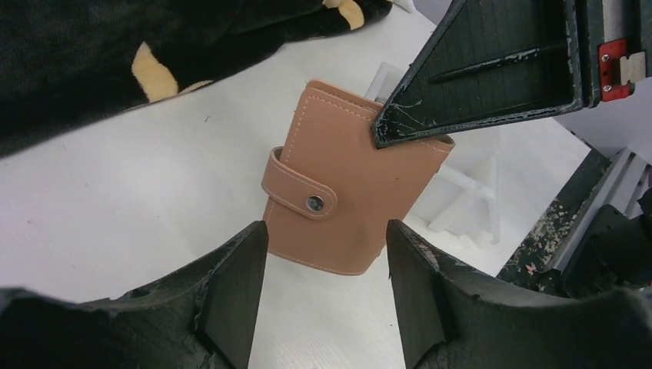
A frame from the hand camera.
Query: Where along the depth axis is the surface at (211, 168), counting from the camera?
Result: That's 309 millimeters.
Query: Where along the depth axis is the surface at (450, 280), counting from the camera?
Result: That's 79 millimeters.
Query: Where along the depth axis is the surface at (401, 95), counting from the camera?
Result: That's 146 millimeters.
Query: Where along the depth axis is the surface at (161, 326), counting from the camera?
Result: That's 55 millimeters.
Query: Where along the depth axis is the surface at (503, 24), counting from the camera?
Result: That's 127 millimeters.
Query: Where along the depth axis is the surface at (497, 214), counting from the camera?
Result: That's 303 millimeters.
